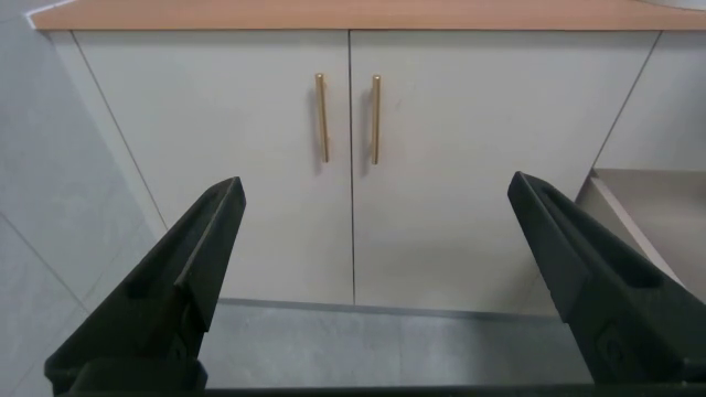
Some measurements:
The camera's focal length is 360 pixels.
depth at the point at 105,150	61.8 centimeters
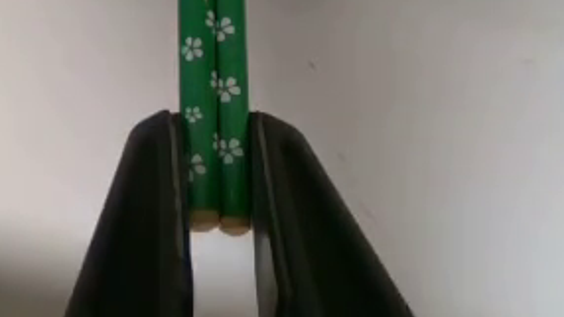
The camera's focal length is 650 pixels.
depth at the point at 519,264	26.4 centimeters
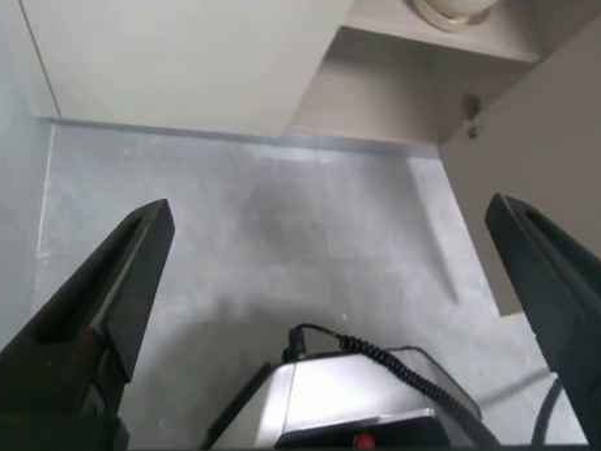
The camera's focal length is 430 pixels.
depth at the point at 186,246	81.8 centimeters
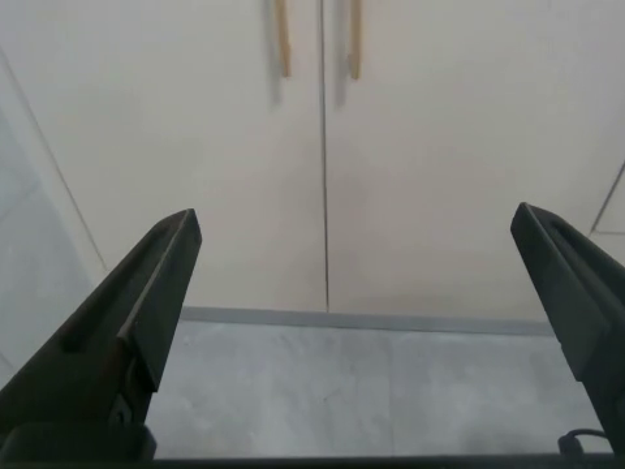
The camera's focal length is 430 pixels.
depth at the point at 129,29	49.3 centimeters
